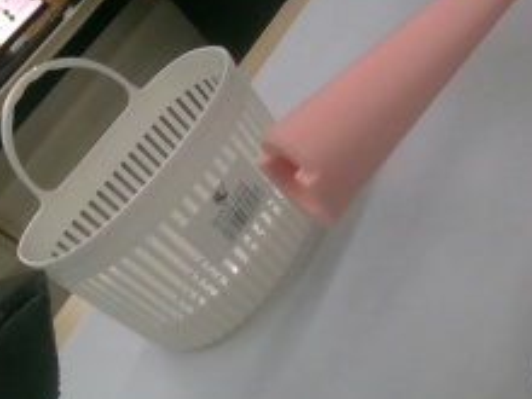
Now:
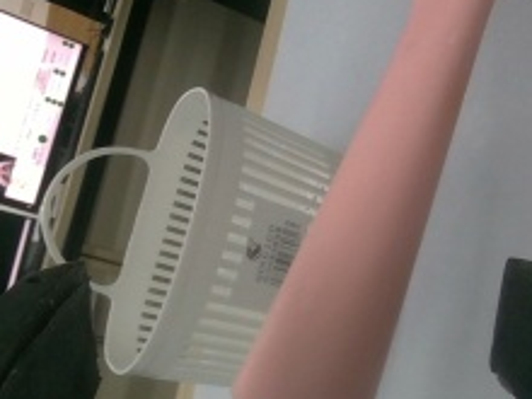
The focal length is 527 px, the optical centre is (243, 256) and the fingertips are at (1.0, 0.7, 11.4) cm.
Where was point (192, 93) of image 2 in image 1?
[205, 50]
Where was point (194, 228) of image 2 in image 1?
[175, 157]
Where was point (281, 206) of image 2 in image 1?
[254, 170]
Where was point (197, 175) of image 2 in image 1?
[182, 118]
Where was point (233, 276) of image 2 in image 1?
[194, 210]
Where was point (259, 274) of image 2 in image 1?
[216, 219]
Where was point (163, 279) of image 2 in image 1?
[106, 197]
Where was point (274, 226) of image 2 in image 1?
[244, 183]
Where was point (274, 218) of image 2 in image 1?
[245, 177]
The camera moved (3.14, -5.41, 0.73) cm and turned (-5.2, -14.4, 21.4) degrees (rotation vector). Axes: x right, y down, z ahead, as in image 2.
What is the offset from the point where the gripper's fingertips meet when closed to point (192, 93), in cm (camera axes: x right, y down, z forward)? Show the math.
In image 1: (205, 50)
Lens distortion: small
With the camera's turn undone = (205, 50) rotated by (5.2, 14.4, -21.4) degrees = (252, -1)
Shift in y = -1 - 93 = -94 px
Pixels from centre = -1 - 256 = -257 px
Depth = (focal length · move down - pixels from centre · move ahead) / shift = (527 · (-5.41) - (-257) · 0.73) / (-94) = (-2851.07 - (-187.61)) / (-94) = -2663.46 / (-94) = 28.3 cm
Right of the camera = (x - centre x) · depth / focal length = (192 - 243) · 28.3 / 527 = -2.7 cm
Down from the camera = (y - centre y) · depth / focal length = (93 - 256) · 28.3 / 527 = -8.8 cm
Offset = (right, down, depth) - fingertips = (-2.7, -8.8, 28.3) - (1.0, 0.7, 11.4) = (-3.7, -9.5, 16.9) cm
Is that point where the fingertips would close? no
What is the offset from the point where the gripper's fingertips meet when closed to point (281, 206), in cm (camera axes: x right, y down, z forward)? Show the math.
In image 1: (254, 170)
Lens distortion: small
With the camera's turn undone = (254, 170) rotated by (5.2, 14.4, -21.4) degrees = (345, 94)
Shift in y = 94 - 206 = -112 px
Pixels from centre = 94 - 256 = -162 px
Depth = (focal length · move down - pixels from centre · move ahead) / shift = (527 · (-5.41) - (-162) · 0.73) / (-112) = (-2851.07 - (-118.26)) / (-112) = -2732.81 / (-112) = 24.4 cm
Right of the camera = (x - centre x) · depth / focal length = (281 - 243) · 24.4 / 527 = 1.8 cm
Down from the camera = (y - centre y) · depth / focal length = (206 - 256) · 24.4 / 527 = -2.3 cm
Offset = (right, down, depth) - fingertips = (1.8, -2.3, 24.4) - (1.0, 0.7, 11.4) = (0.8, -3.0, 13.0) cm
Is that point where the fingertips would close? no
